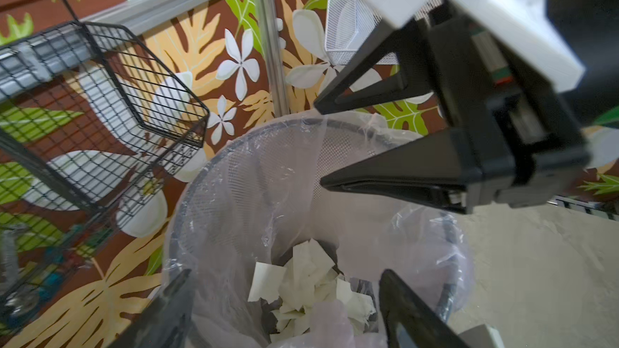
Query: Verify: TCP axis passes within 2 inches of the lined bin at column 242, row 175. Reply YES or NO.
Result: NO
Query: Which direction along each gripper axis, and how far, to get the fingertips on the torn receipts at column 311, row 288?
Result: right: 1.5 inches, down: 10.2 inches and forward: 6.9 inches
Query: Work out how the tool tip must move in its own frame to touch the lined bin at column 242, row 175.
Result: left: 2.1 inches, down: 2.8 inches and forward: 7.3 inches
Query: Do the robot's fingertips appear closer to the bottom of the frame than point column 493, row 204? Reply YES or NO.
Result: YES
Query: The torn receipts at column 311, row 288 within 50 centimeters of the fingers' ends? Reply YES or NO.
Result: YES
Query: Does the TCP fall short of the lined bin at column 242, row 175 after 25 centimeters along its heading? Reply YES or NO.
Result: NO
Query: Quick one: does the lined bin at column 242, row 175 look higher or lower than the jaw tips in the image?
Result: higher
